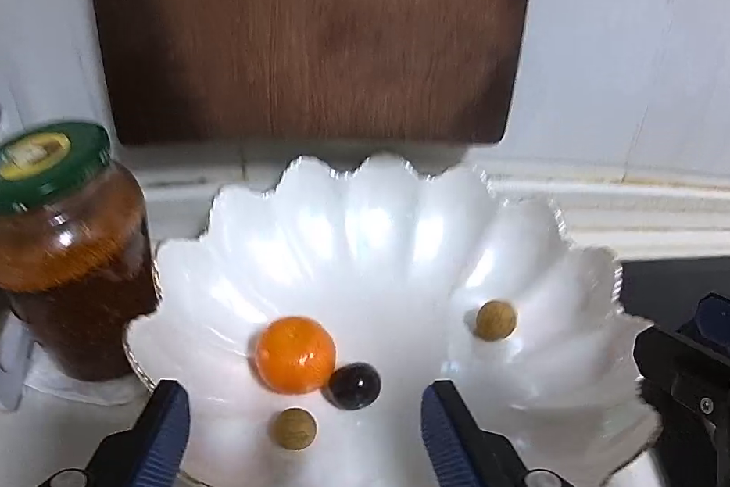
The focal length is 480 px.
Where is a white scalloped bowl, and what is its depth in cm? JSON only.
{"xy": [390, 255], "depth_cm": 34.5}
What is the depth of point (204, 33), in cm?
25.9
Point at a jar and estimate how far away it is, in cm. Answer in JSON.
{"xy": [60, 238], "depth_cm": 21.2}
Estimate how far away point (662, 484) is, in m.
0.211
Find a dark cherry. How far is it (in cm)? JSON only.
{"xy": [356, 382], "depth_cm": 24.8}
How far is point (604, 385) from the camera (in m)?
0.227
